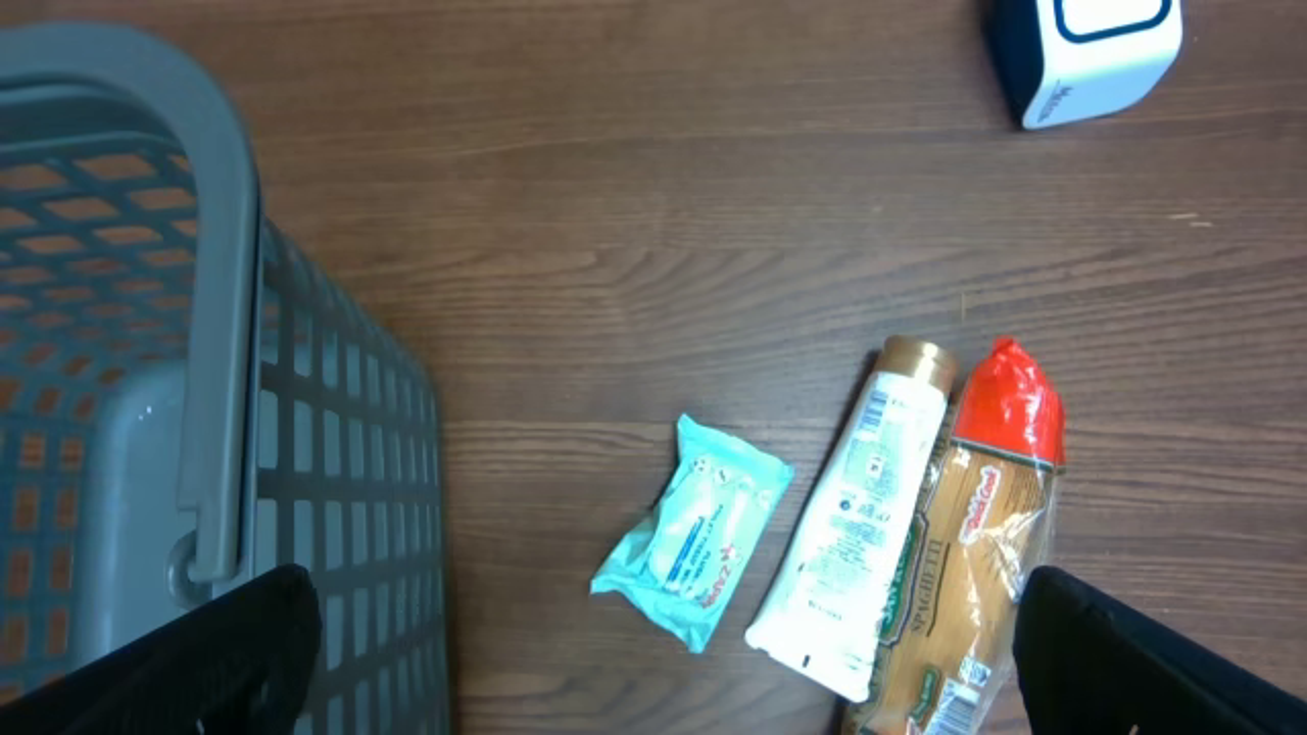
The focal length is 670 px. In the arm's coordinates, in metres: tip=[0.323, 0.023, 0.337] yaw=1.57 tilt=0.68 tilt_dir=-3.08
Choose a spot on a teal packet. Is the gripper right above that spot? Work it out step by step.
Teal packet: pixel (674, 564)
Where the gripper would land: (677, 541)
Error right in the image ≈ -0.002 m
Error up in the image ≈ -0.013 m
Image right, in the arm's axes = (cos(yaw), sin(yaw)) = (cos(1.57), sin(1.57)) = (0.001, 1.000)
Image up, in the arm's axes = (-sin(yaw), cos(yaw)) = (-1.000, 0.001)
Move = error right · image right + error up · image up = -0.002 · (0.001, 1.000) + (-0.013) · (-1.000, 0.001) = (0.013, -0.002) m
Goal = tip + move = (0.323, 0.023) + (0.013, -0.002) = (0.336, 0.021) m
Distance to move = √(0.013² + (-0.002)²) = 0.013 m
Lined up (within 0.02 m)? 0.013 < 0.02, so yes
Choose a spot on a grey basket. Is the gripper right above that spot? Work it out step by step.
Grey basket: pixel (219, 425)
Where the gripper would land: (677, 541)
Error right in the image ≈ -0.116 m
Error up in the image ≈ 0.034 m
Image right, in the arm's axes = (cos(yaw), sin(yaw)) = (cos(1.57), sin(1.57)) = (0.001, 1.000)
Image up, in the arm's axes = (-sin(yaw), cos(yaw)) = (-1.000, 0.001)
Move = error right · image right + error up · image up = -0.116 · (0.001, 1.000) + 0.034 · (-1.000, 0.001) = (-0.034, -0.116) m
Goal = tip + move = (0.323, 0.023) + (-0.034, -0.116) = (0.289, -0.093) m
Distance to move = √((-0.034)² + (-0.116)²) = 0.121 m
Lined up (within 0.02 m)? 0.121 ≥ 0.02, so no
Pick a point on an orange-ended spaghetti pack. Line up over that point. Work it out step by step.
Orange-ended spaghetti pack: pixel (983, 521)
Where the gripper would land: (677, 541)
Error right in the image ≈ 0.174 m
Error up in the image ≈ 0.013 m
Image right, in the arm's axes = (cos(yaw), sin(yaw)) = (cos(1.57), sin(1.57)) = (0.001, 1.000)
Image up, in the arm's axes = (-sin(yaw), cos(yaw)) = (-1.000, 0.001)
Move = error right · image right + error up · image up = 0.174 · (0.001, 1.000) + 0.013 · (-1.000, 0.001) = (-0.013, 0.174) m
Goal = tip + move = (0.323, 0.023) + (-0.013, 0.174) = (0.310, 0.197) m
Distance to move = √((-0.013)² + 0.174²) = 0.174 m
Lined up to begin with (within 0.02 m)? 0.174 ≥ 0.02, so no
